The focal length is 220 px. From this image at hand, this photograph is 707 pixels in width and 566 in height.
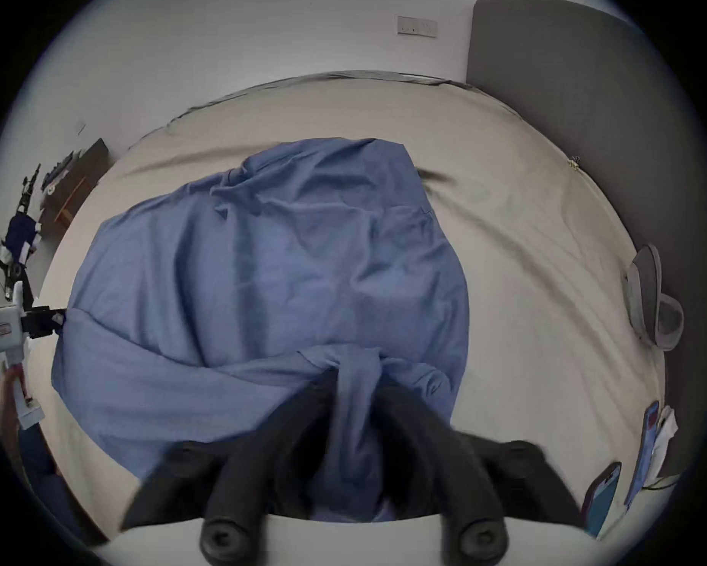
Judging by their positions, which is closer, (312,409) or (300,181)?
(312,409)

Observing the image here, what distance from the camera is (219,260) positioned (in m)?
0.16

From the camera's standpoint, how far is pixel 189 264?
162 millimetres

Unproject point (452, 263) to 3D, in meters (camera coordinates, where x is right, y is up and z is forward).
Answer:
(0.074, 0.015, 0.152)

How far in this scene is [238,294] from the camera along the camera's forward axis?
0.15 metres

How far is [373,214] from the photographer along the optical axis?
0.17 meters

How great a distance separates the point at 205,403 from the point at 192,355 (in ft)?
0.12

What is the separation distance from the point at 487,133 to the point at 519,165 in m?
0.11

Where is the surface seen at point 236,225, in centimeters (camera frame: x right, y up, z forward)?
(-10.4, 5.1, 17.1)

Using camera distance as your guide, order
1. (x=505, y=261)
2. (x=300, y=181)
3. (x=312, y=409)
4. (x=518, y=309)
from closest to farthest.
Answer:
(x=312, y=409)
(x=518, y=309)
(x=505, y=261)
(x=300, y=181)

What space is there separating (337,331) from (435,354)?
65mm

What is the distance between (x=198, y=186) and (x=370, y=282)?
237 millimetres

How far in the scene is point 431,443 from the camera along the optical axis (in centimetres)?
5.2

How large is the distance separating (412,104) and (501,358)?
1.639 feet

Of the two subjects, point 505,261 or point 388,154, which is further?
point 388,154

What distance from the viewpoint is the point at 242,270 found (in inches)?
6.13

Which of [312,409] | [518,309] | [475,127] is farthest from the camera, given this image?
[475,127]

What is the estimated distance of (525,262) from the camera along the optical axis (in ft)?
0.51

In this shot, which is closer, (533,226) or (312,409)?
(312,409)

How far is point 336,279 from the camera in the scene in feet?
0.49

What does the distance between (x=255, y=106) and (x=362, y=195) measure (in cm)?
55.1

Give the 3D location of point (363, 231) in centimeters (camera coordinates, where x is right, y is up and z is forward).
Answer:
(0.8, 3.9, 16.1)

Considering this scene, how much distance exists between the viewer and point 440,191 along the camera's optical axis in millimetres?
199
